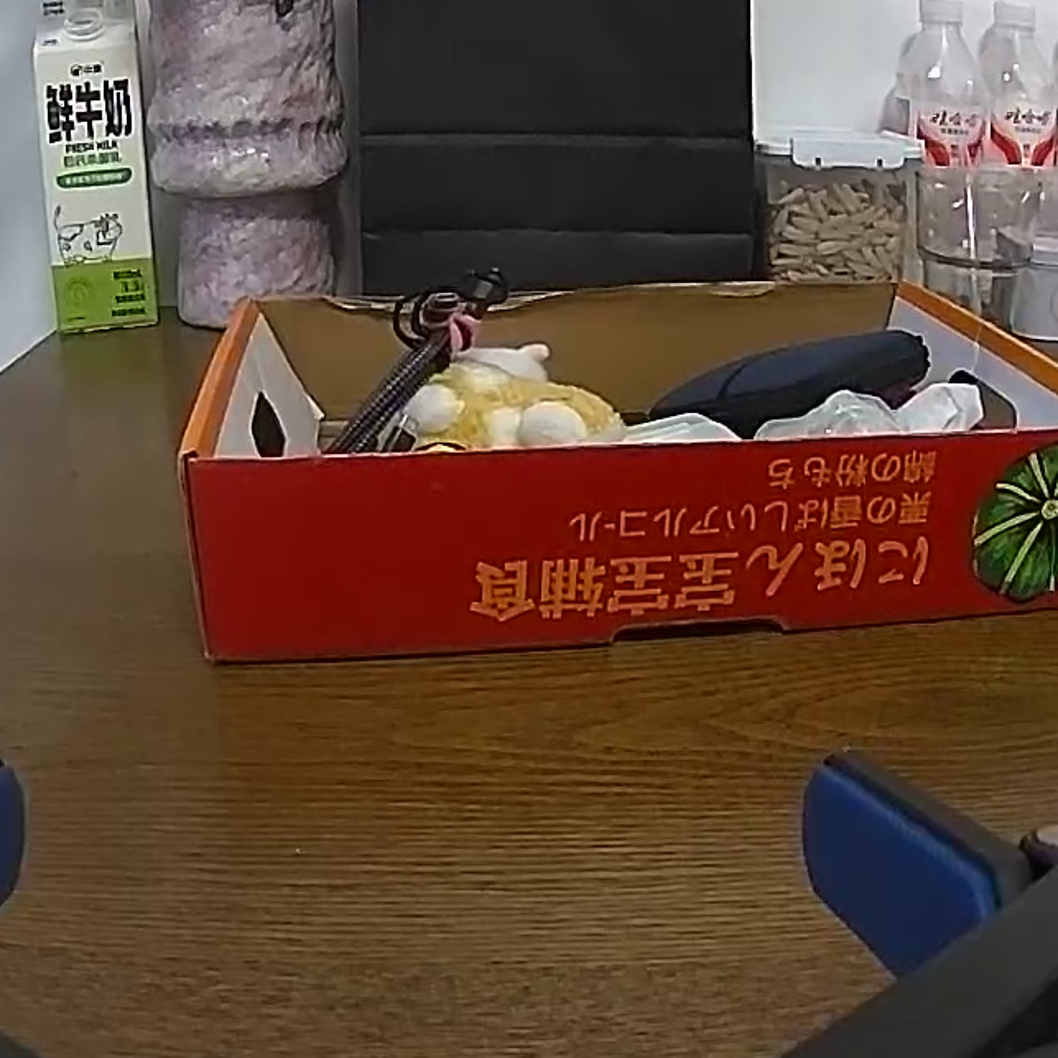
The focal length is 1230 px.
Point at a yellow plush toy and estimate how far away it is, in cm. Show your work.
Location: (494, 397)
Opposite edges: (409, 402), (590, 392)
Size in the image = √((590 − 409)² + (402 − 392)²) = 181 px
True size ≈ 7.1 cm
Depth = focal length × true size ÷ size in the image = 1230 × 7.1 ÷ 181 = 48.2 cm
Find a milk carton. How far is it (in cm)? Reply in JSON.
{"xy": [83, 48], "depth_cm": 77.9}
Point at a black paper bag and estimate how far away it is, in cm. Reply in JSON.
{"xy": [550, 10], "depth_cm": 73.8}
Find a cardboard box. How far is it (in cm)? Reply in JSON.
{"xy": [311, 553], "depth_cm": 37.9}
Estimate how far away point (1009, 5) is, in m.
0.776
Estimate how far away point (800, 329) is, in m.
0.593
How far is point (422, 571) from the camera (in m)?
0.382
